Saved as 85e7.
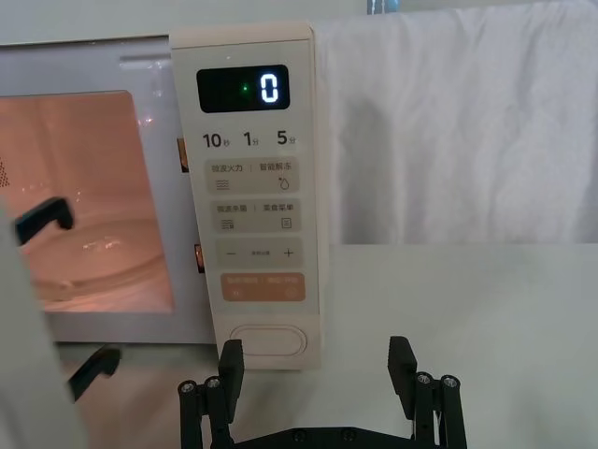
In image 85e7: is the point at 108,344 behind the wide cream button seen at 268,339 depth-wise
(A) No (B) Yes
B
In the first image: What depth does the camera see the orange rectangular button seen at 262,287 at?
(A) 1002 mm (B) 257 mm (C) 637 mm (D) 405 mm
B
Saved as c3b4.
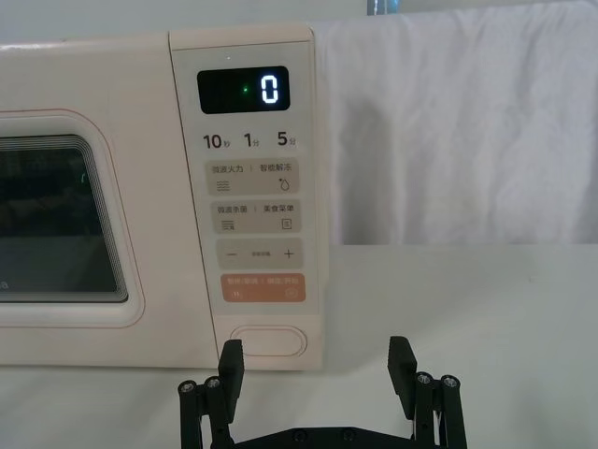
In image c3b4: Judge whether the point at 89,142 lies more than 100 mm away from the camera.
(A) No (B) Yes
B
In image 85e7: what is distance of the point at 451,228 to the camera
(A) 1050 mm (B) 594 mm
B
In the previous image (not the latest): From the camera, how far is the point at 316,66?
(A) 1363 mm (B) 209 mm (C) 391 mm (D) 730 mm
B
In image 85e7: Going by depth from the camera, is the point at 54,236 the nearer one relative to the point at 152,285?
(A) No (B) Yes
A
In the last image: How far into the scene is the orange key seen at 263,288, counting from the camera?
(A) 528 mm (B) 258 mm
B
